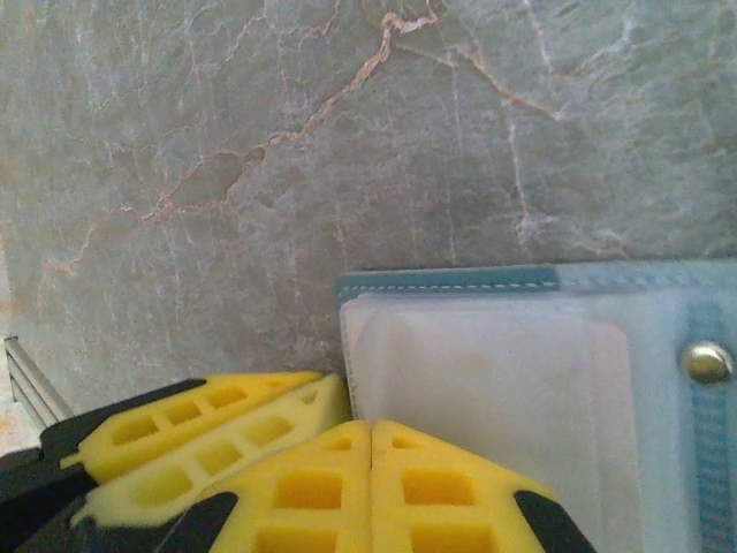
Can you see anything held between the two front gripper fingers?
No, nothing visible between them
Which is closer to where the photo was taken from, the spot at pixel x=343, y=384 or the metal stud at x=705, y=361?
The metal stud at x=705, y=361
Could you figure out which of the spot at pixel x=230, y=163 and the spot at pixel x=425, y=430 is farther away?
The spot at pixel x=230, y=163
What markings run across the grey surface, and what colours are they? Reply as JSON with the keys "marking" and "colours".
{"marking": "irregular branching veins", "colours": ["pinkish brown", "white"]}
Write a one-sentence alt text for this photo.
Yellow gripper fingers reach over a pale blue holder with clear sleeves, lying on a grey stone-like surface.
